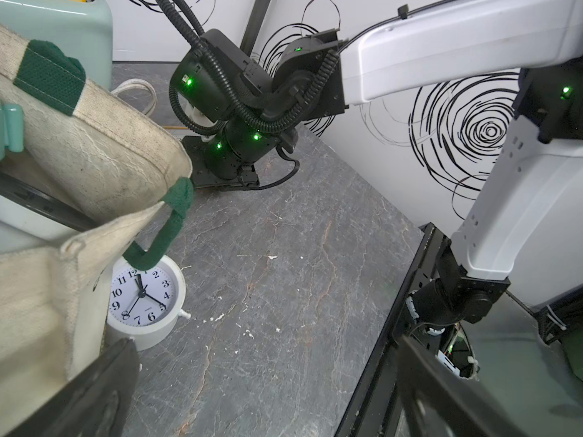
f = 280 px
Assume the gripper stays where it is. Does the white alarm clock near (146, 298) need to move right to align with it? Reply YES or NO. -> YES
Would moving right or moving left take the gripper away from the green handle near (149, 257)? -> right
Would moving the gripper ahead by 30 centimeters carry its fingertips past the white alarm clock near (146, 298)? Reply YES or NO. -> YES
